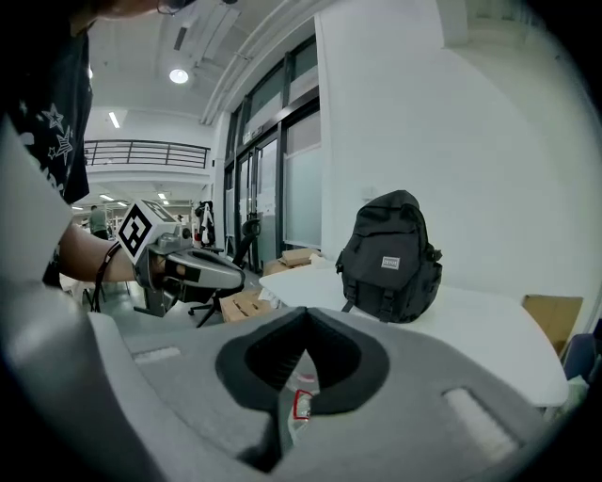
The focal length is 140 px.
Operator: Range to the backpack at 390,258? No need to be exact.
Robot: 35 cm.
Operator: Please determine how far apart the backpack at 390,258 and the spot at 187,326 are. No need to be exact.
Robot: 177 cm.
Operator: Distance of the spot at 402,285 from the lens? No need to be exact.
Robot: 30 cm.
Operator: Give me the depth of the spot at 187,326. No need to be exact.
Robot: 106 cm.
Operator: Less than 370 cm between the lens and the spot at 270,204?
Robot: Yes.
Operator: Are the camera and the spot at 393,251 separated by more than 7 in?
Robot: Yes.
